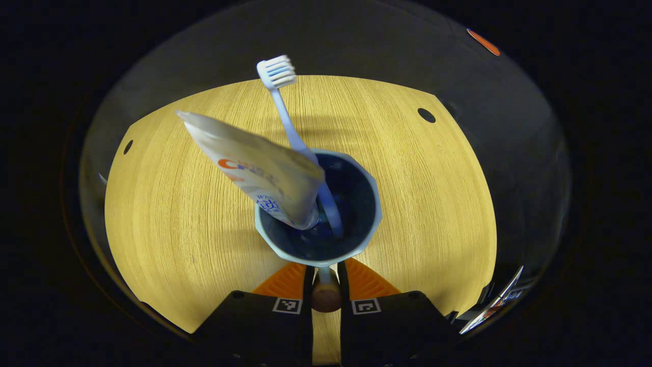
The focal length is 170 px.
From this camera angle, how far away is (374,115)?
23.8 centimetres

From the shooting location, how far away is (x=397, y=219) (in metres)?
0.182

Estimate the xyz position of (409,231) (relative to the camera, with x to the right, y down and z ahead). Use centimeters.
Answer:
(10.6, 6.2, 17.8)

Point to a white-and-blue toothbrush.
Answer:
[295,140]

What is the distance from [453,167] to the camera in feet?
0.745

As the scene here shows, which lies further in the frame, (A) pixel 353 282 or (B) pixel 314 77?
(B) pixel 314 77

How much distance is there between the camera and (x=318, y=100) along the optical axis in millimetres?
235

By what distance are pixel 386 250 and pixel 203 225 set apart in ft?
0.746

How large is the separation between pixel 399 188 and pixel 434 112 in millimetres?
265

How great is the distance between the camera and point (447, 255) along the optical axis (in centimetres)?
17.1

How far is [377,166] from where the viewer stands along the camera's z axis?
20.5 cm

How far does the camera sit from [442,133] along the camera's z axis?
0.833 feet

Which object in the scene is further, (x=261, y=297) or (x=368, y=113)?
(x=368, y=113)

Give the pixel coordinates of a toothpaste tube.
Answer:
[249, 165]

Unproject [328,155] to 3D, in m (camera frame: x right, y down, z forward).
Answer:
(0.002, -0.023, 0.101)

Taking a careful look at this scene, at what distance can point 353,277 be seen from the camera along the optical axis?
9.4 cm

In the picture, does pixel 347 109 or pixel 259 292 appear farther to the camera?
pixel 347 109

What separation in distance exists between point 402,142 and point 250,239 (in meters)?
0.259

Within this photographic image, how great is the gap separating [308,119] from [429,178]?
206 mm

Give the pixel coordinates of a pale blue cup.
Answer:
(318, 209)

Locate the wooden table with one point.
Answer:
(178,214)
